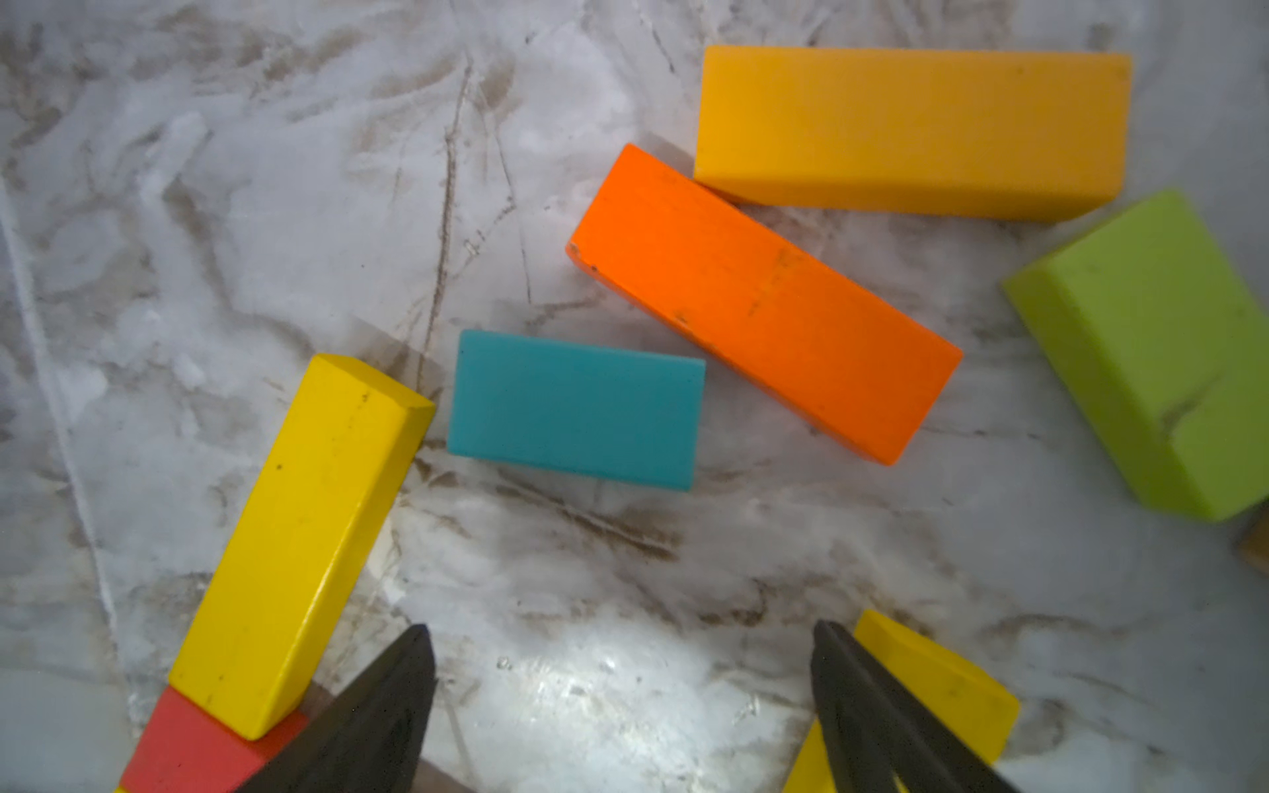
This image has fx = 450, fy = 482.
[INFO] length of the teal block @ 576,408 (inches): 2
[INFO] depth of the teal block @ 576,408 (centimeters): 11
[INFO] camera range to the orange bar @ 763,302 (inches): 4
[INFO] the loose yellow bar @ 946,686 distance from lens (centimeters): 9
